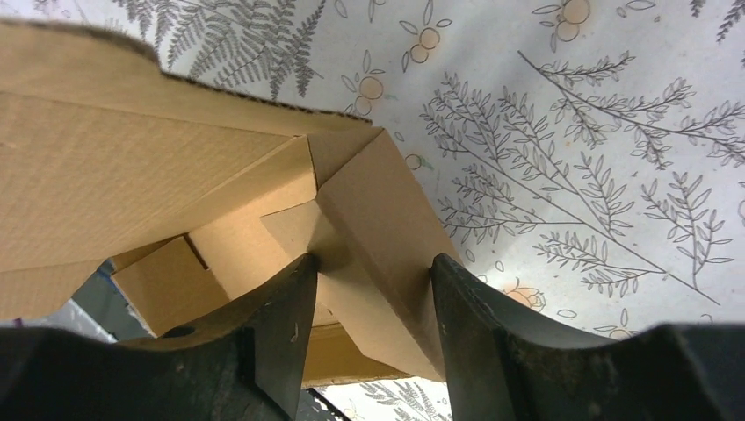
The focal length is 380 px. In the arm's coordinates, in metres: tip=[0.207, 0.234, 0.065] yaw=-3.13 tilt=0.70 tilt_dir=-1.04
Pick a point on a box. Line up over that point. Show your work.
Box: at (228, 190)
Spot straight below the gripper: (374, 261)
Error right in the picture ≈ -0.060 m
Error up in the picture ≈ 0.026 m
Picture right, in the arm's axes = (cos(yaw), sin(yaw)) = (cos(-3.13), sin(-3.13)) = (-1.000, -0.012)
Picture up, in the arm's axes = (-sin(yaw), cos(yaw)) = (0.012, -1.000)
Move = error right · picture right + error up · picture up = -0.060 · (-1.000, -0.012) + 0.026 · (0.012, -1.000) = (0.060, -0.025) m
Goal = tip + move = (0.207, 0.234) + (0.060, -0.025) = (0.267, 0.209) m
Distance to move = √(0.060² + (-0.025)²) = 0.065 m
Lined up before the move (within 0.02 m)? 0.065 ≥ 0.02, so no
